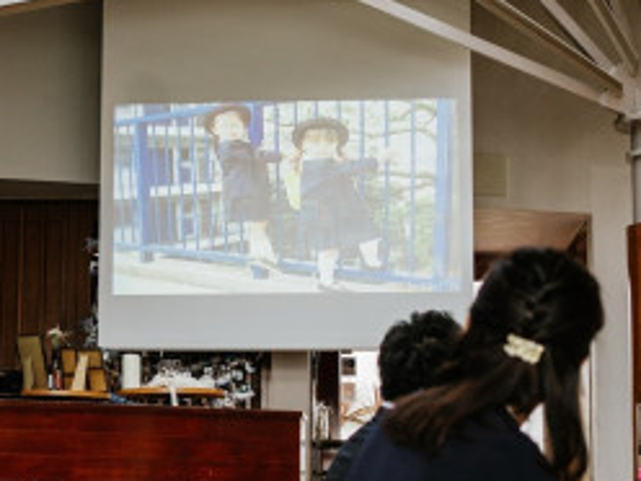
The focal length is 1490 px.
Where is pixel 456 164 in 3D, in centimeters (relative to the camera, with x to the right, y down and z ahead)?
(88, -49, 981)

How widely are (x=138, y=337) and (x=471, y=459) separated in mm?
7920

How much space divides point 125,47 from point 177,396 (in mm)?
2459

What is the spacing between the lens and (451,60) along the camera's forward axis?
1003cm

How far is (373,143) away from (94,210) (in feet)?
8.82

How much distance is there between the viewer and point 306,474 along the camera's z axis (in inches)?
428

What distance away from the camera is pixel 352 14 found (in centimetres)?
1017

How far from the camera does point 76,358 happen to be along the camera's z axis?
31.4ft

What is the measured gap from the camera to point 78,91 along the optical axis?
10.9 meters

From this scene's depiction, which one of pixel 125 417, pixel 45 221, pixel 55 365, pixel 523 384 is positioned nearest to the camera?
pixel 523 384

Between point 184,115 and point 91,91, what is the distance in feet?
3.99

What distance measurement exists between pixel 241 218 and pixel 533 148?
280 cm

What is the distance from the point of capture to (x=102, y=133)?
403 inches

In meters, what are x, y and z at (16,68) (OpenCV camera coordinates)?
(-2.23, -1.26, 10.86)

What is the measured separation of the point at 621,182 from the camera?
11.6 m

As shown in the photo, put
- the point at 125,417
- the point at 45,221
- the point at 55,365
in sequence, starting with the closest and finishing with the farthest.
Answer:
the point at 125,417, the point at 55,365, the point at 45,221

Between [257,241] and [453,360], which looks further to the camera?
[257,241]

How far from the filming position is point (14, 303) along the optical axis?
11.4 metres

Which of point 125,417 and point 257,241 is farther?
point 257,241

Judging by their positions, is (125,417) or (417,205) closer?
(125,417)

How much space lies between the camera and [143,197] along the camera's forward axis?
985cm

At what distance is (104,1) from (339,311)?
2.72 meters

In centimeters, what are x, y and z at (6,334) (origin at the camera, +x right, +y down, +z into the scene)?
(-243, 73, 1136)
